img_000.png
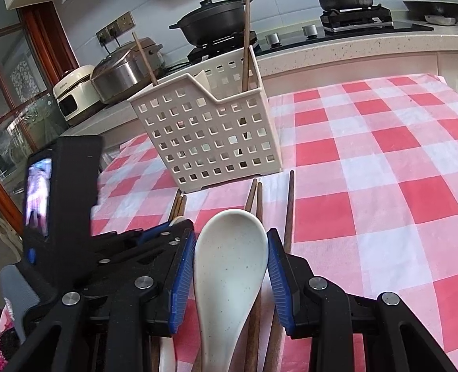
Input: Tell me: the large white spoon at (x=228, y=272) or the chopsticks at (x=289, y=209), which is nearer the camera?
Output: the large white spoon
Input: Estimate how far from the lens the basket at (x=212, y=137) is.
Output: 27.5 cm
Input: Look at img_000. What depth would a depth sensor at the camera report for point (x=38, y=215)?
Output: 10.6 cm
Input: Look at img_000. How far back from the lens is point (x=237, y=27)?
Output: 66.7 cm
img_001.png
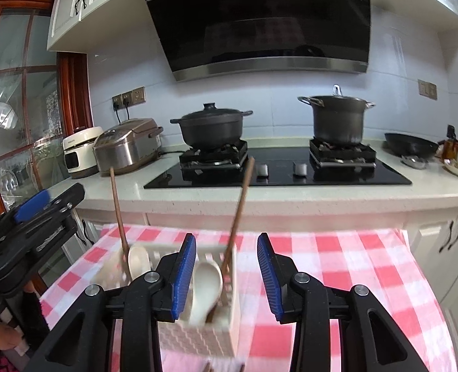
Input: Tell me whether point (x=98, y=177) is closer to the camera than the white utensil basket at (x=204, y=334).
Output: no
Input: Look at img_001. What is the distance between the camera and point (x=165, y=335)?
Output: 18.1 cm
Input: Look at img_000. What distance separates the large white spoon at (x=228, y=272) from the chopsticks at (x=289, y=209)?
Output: 14.2 cm
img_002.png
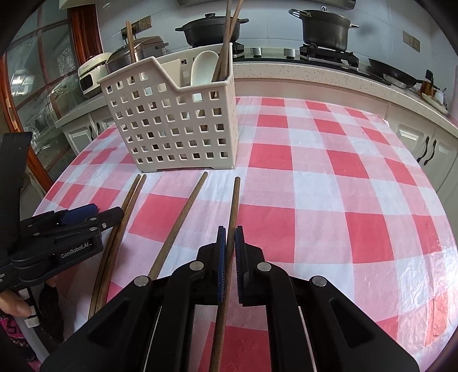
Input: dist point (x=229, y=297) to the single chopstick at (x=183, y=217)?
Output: 9.2 cm
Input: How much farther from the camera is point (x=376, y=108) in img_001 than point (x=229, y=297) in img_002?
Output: 65.4 cm
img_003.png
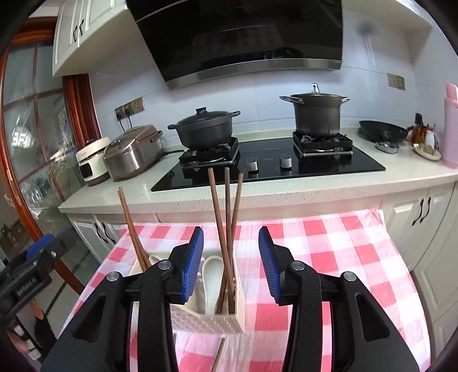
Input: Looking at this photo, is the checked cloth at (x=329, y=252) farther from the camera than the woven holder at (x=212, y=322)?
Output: yes
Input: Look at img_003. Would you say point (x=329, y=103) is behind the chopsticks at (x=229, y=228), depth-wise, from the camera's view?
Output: yes
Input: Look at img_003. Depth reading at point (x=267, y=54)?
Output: 62.0 cm
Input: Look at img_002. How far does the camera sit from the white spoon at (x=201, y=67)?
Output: 18.1 cm
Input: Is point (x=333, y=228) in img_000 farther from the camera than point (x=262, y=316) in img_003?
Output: no
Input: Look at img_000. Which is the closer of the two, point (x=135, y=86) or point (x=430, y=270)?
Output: point (x=430, y=270)
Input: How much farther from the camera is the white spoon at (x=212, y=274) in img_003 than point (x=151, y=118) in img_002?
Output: 5.6 cm
